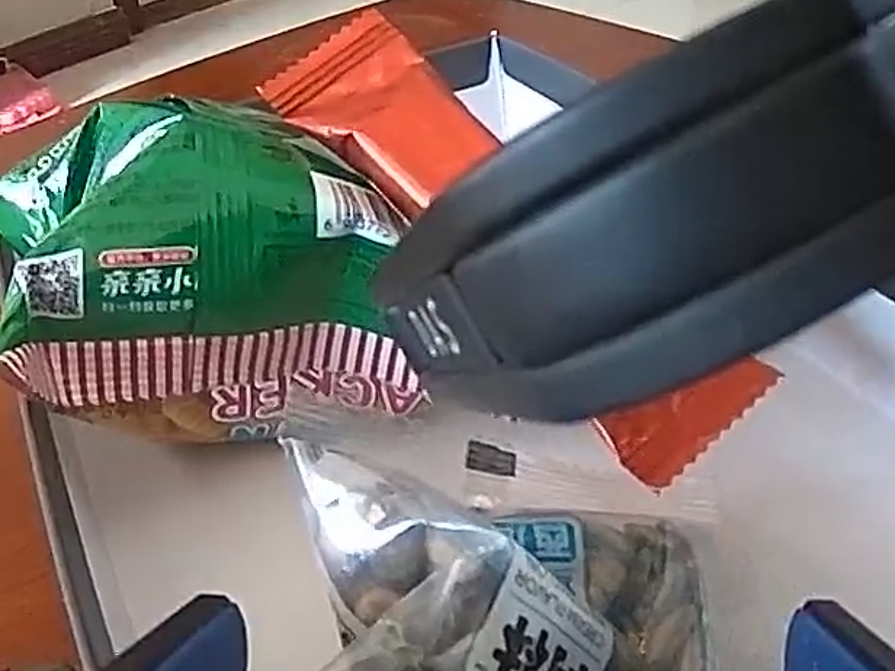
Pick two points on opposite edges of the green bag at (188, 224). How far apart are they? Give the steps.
Actual size ≈ 7.6 cm
Edges: (176, 97), (210, 438)
Size in pixels = √((210 − 176)² + (438 − 97)²) = 343 px
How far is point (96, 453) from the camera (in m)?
0.253
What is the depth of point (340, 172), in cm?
22.3
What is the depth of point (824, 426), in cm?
23.5
